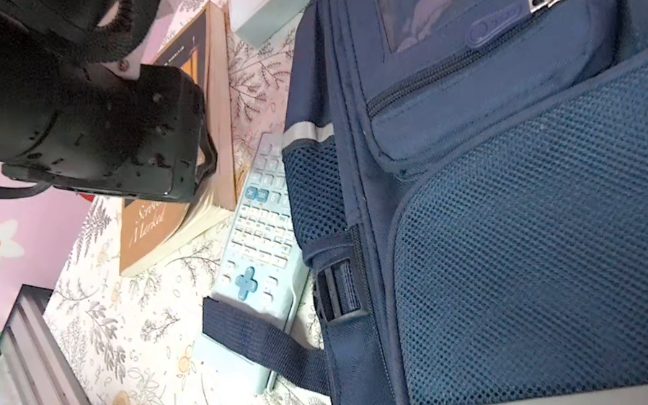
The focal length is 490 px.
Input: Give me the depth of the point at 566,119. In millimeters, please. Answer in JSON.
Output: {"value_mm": 169}
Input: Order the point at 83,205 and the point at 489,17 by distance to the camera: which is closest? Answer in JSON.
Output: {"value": "point at 489,17"}
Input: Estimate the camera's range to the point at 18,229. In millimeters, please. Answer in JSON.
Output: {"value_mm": 595}
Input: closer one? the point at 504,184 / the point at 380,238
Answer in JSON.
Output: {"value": "point at 504,184"}
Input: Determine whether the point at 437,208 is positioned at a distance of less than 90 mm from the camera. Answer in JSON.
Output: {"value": false}
